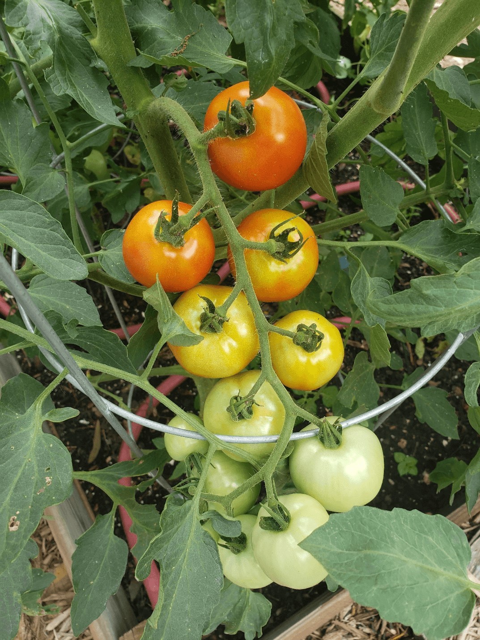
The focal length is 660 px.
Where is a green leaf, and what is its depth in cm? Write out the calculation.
Location: (96, 571)
Opposite edges: (78, 635), (115, 506)
Span in pixels = √((115 - 78)² + (635 - 506)²) = 134 px
Physical span ≈ 9.8 cm
Distance = focal length · physical span / span in pixels = 660 · 9.8 / 134 = 48.3 cm
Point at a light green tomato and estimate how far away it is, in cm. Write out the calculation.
Location: (339, 468)
Opposite edges: (290, 472), (383, 464)
Span in pixels = √((383 - 290)² + (472 - 464)²) = 93 px
Physical span ≈ 5.8 cm
Distance = focal length · physical span / span in pixels = 660 · 5.8 / 93 = 41.2 cm
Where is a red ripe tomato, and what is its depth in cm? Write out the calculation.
Location: (261, 145)
Opposite edges: (246, 189), (273, 87)
Span in pixels = √((273 - 246)² + (189 - 87)²) = 106 px
Physical span ≈ 6.3 cm
Distance = focal length · physical span / span in pixels = 660 · 6.3 / 106 = 39.2 cm
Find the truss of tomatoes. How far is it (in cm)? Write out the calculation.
Location: (241, 343)
Opposite edges: (222, 93), (291, 585)
Span in pixels = √((291 - 222)² + (585 - 93)²) = 497 px
Physical span ≈ 31.0 cm
Distance = focal length · physical span / span in pixels = 660 · 31.0 / 497 = 41.2 cm
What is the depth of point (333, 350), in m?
0.440
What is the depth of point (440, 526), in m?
0.329
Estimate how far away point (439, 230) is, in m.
0.417
